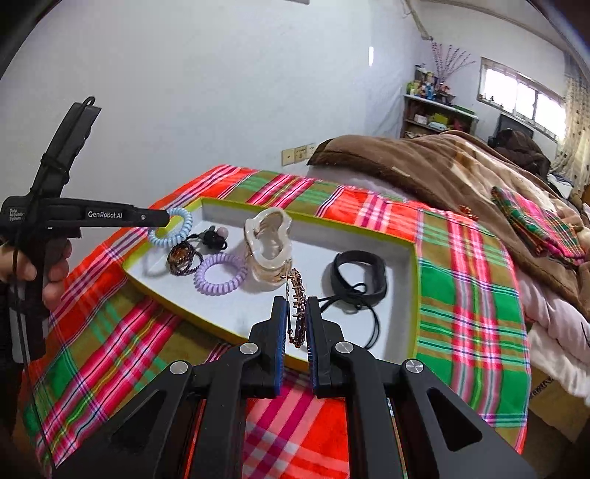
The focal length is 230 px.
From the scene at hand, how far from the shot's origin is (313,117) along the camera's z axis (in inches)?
44.60

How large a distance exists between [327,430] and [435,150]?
0.728m

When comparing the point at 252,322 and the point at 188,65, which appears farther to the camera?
the point at 188,65

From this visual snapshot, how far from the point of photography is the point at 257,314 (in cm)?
18.9

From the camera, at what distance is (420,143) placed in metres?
0.565

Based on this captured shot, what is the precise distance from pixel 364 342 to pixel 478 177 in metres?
0.726

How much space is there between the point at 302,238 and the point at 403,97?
2207 mm

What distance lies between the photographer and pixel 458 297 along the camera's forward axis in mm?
190

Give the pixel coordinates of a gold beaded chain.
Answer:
(297, 299)

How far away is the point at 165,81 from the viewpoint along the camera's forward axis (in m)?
0.566

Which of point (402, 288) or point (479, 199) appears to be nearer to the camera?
point (402, 288)

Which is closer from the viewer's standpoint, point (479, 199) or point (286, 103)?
point (479, 199)

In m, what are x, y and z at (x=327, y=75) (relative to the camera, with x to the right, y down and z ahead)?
(0.192, -0.980, 1.014)

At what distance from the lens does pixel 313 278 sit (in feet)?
0.721

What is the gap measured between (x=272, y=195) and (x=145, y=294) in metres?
0.226

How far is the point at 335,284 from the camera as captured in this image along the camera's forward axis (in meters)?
0.201

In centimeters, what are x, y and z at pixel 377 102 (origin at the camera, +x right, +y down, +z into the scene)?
(65.5, -113.1, 142.3)

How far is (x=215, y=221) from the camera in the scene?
298 mm
